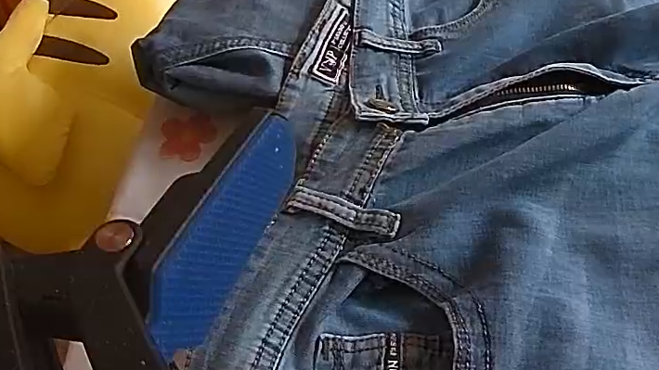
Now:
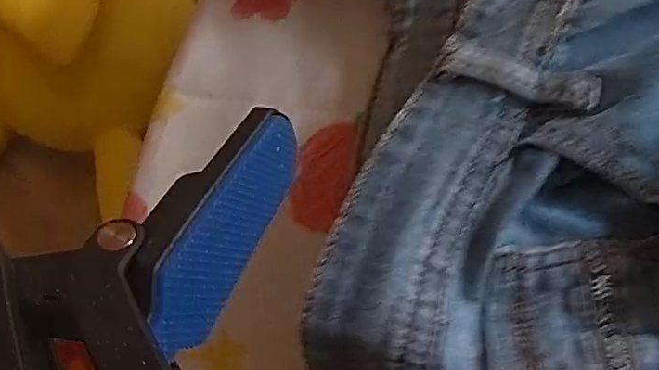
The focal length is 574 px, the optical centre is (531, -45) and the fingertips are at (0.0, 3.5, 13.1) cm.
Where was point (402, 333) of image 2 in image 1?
out of view
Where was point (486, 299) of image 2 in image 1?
out of view
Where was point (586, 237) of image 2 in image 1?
[389, 331]
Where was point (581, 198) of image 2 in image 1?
[392, 301]
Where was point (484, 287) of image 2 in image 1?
[311, 361]
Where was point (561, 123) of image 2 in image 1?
[368, 247]
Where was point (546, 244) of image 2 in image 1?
[360, 334]
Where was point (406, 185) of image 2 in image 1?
[255, 287]
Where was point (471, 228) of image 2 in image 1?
[300, 319]
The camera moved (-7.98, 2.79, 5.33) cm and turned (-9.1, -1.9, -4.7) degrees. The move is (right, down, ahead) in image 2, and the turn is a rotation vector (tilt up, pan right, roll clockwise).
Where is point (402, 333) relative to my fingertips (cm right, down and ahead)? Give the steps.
Match in image 1: out of view, so can't triangulate
Depth by eye ≈ 12.0 cm
Right of the camera ≈ -3.3 cm
Down from the camera ≈ 9.6 cm
Offset = (right, down, depth) - fingertips = (-3.3, 9.6, 12.0) - (0.0, 3.5, 13.1) = (-3.3, 6.1, -1.1) cm
Between the fingers? no
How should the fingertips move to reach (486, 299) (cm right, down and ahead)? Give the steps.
Match in image 1: out of view, so can't triangulate
Depth by eye ≈ 14.4 cm
Right of the camera ≈ -1.3 cm
Down from the camera ≈ 9.9 cm
Offset = (right, down, depth) - fingertips = (-1.3, 9.9, 14.4) - (0.0, 3.5, 13.1) = (-1.3, 6.4, 1.3) cm
Between the fingers? no
